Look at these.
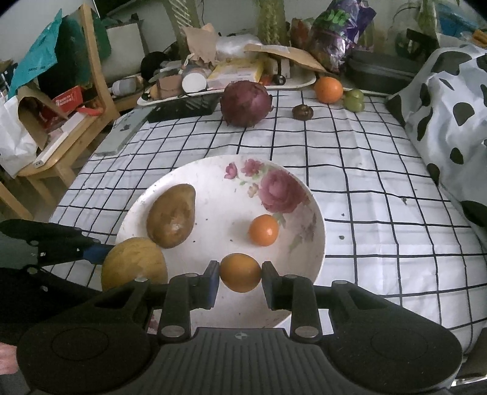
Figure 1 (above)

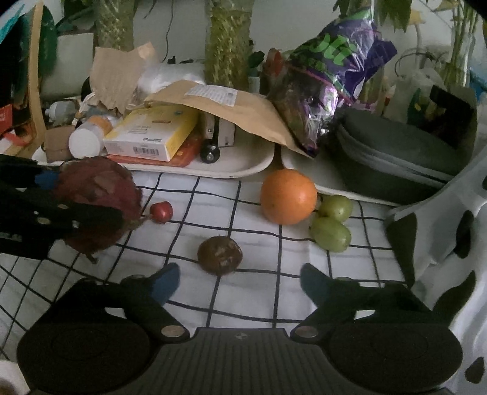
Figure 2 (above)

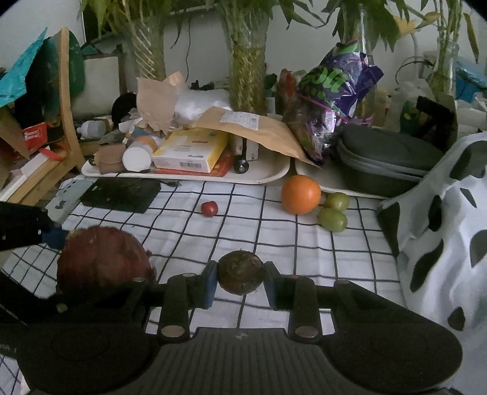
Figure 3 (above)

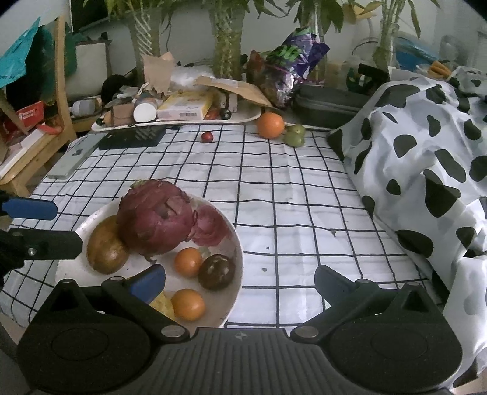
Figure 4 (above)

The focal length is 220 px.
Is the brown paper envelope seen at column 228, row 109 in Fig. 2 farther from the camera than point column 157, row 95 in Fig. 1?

no

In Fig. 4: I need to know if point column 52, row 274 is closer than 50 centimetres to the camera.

yes

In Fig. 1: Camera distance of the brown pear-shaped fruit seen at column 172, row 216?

20.4 centimetres

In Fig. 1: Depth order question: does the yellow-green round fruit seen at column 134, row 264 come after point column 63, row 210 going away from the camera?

no

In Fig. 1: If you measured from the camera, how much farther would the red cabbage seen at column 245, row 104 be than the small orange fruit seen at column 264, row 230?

10.1 centimetres

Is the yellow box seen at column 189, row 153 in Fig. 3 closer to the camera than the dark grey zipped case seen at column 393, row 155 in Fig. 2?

no

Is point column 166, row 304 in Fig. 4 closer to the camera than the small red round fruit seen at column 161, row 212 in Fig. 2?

yes

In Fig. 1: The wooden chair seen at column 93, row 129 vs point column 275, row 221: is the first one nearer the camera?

no

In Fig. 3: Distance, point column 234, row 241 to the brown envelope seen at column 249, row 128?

17.2 centimetres

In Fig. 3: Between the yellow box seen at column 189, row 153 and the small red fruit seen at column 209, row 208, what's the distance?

12.3 centimetres

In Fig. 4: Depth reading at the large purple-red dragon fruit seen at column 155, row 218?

18.9 centimetres

